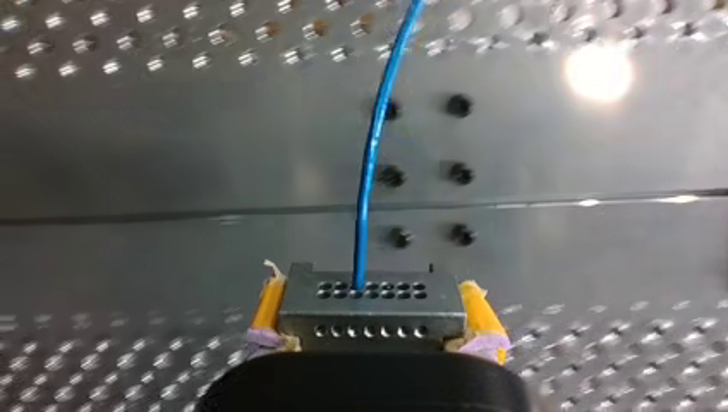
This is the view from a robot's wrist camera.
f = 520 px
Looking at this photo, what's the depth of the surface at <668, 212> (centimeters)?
23.3cm

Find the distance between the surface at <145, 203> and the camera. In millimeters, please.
245mm

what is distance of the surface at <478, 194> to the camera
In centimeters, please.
23.5cm

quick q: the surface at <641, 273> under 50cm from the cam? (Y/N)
Y

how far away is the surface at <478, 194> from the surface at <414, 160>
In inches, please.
1.3in

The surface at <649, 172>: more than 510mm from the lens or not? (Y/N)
N

